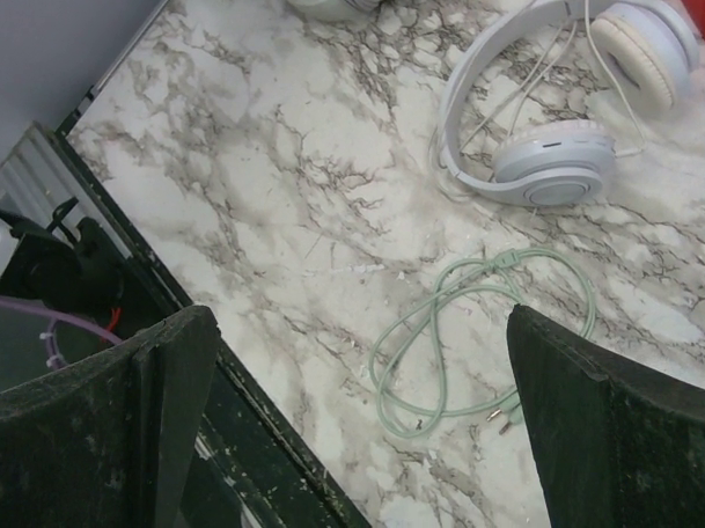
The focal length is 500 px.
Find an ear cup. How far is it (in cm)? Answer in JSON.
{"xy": [636, 41], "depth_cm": 35.5}
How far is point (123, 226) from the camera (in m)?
0.600
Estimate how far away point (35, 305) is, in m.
0.477
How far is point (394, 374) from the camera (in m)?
0.452
